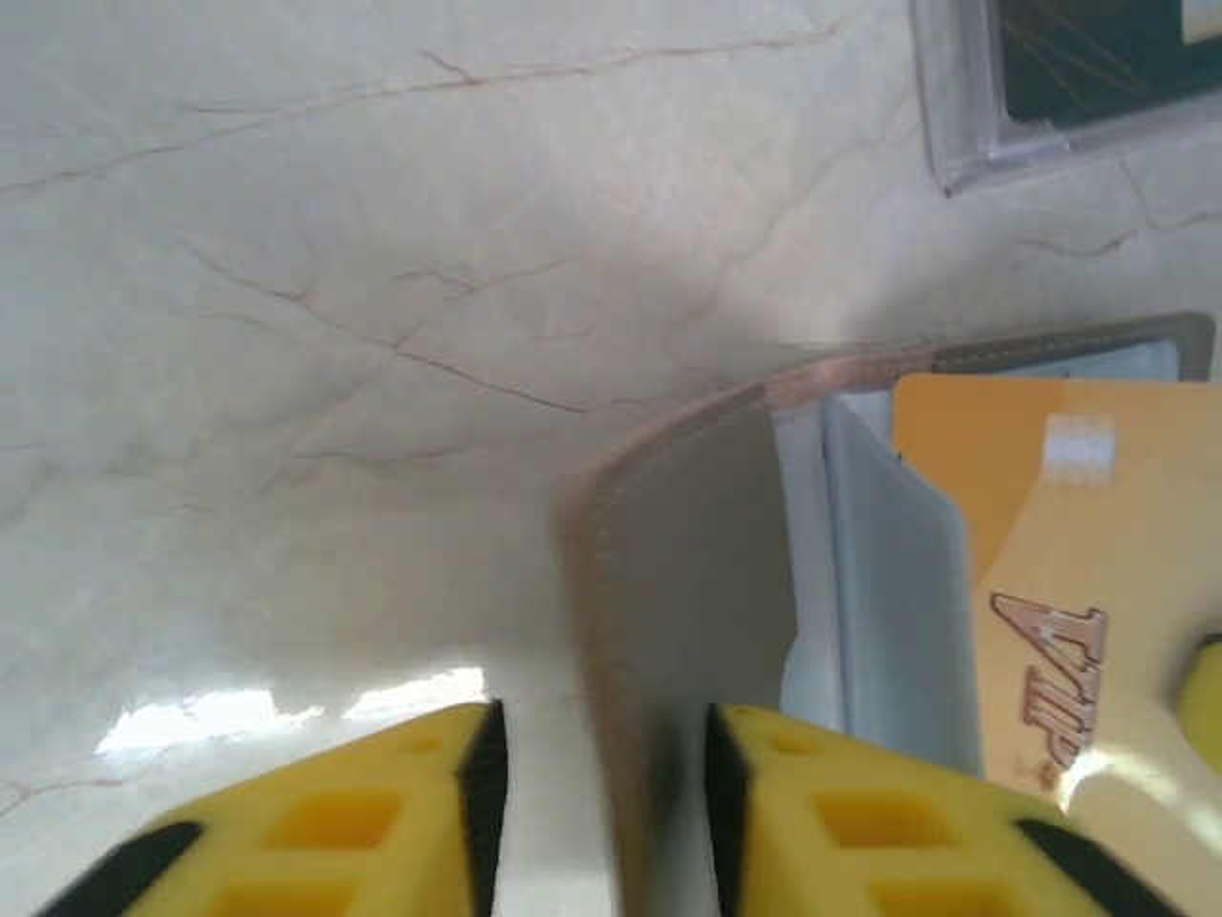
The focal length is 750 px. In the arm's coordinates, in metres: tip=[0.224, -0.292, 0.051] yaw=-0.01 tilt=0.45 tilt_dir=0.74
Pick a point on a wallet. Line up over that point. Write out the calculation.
Wallet: pixel (688, 575)
Spot straight below the gripper: (606, 744)
Offset right in the picture: about 0.018 m
Offset up in the picture: about 0.016 m
Picture right, in the arm's axes = (cos(yaw), sin(yaw)) = (cos(-0.01), sin(-0.01)) = (1.000, -0.010)
Picture up, in the arm's axes = (-sin(yaw), cos(yaw)) = (0.010, 1.000)
Move = offset right * picture right + offset up * picture up = 0.018 * (1.000, -0.010) + 0.016 * (0.010, 1.000) = (0.018, 0.016) m
Goal = tip + move = (0.224, -0.292) + (0.018, 0.016) = (0.242, -0.276) m
Length of the move = sqrt(0.018^2 + 0.016^2) = 0.024 m
Lined up before moving (within 0.02 m)? 0.024 >= 0.02, so no
